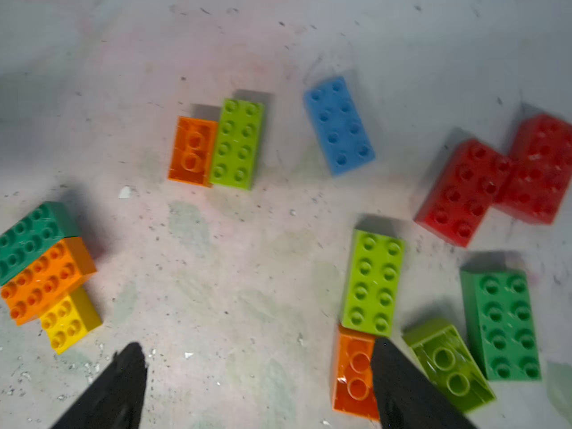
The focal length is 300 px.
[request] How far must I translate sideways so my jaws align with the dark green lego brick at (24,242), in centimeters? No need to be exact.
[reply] left by 19 centimeters
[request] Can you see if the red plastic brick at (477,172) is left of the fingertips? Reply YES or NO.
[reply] NO
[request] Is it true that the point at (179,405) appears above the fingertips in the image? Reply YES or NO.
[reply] NO
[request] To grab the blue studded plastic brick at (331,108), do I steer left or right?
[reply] right
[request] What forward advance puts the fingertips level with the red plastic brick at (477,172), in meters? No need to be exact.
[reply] 0.13 meters
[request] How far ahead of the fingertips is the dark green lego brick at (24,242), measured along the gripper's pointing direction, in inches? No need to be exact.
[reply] 5 inches
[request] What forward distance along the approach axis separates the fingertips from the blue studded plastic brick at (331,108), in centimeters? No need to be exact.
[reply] 16 centimeters
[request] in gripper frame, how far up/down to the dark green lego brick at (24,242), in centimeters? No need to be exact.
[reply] down by 7 centimeters
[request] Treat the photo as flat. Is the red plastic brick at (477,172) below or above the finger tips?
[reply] above
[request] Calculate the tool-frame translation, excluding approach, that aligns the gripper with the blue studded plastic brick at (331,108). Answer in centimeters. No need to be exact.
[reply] right by 6 centimeters, then up by 3 centimeters
